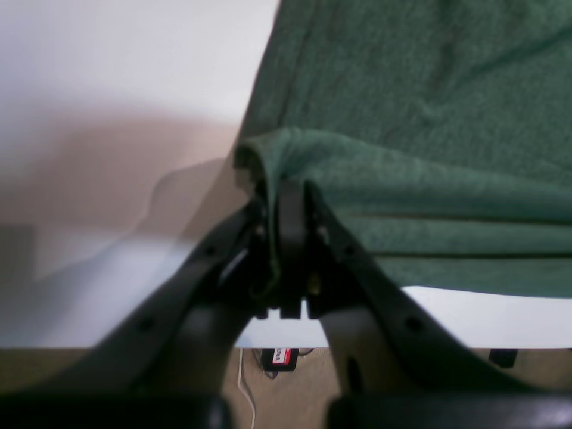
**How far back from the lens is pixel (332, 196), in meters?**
0.166 meters.

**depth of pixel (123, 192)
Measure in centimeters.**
16.5 centimeters.

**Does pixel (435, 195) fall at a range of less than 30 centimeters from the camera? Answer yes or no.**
Yes.

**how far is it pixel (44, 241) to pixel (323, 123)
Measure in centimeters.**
15.5 centimeters.

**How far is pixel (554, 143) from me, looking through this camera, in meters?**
0.227 meters.

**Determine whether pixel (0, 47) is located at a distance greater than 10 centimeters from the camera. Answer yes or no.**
Yes.

